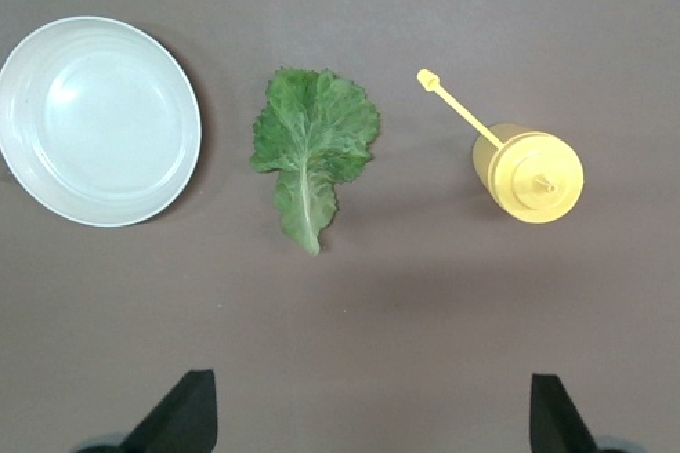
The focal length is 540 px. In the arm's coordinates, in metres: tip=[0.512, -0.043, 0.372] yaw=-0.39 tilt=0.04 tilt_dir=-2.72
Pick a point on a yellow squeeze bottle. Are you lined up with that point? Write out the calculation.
Yellow squeeze bottle: pixel (527, 174)
Going straight down, the gripper lands at: (409, 198)
Error right in the image ≈ 0.084 m
Error up in the image ≈ 0.043 m
Image right, in the arm's axes = (cos(yaw), sin(yaw)) = (cos(-0.39), sin(-0.39)) = (0.925, -0.380)
Image up, in the arm's axes = (-sin(yaw), cos(yaw)) = (0.380, 0.925)
Move = error right × image right + error up × image up = 0.084 × (0.925, -0.380) + 0.043 × (0.380, 0.925) = (0.094, 0.008) m
Goal = tip + move = (0.512, -0.043) + (0.094, 0.008) = (0.606, -0.035) m
Distance to move = √(0.094² + 0.008²) = 0.094 m
Lined up (within 0.02 m)? 0.094 ≥ 0.02, so no
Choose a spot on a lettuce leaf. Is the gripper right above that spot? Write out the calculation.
Lettuce leaf: pixel (314, 142)
Going straight down, the gripper lands at: (409, 198)
Error right in the image ≈ -0.089 m
Error up in the image ≈ 0.058 m
Image right, in the arm's axes = (cos(yaw), sin(yaw)) = (cos(-0.39), sin(-0.39)) = (0.925, -0.380)
Image up, in the arm's axes = (-sin(yaw), cos(yaw)) = (0.380, 0.925)
Move = error right × image right + error up × image up = -0.089 × (0.925, -0.380) + 0.058 × (0.380, 0.925) = (-0.060, 0.087) m
Goal = tip + move = (0.512, -0.043) + (-0.060, 0.087) = (0.452, 0.044) m
Distance to move = √((-0.060)² + 0.087²) = 0.106 m
Lined up (within 0.02 m)? 0.106 ≥ 0.02, so no
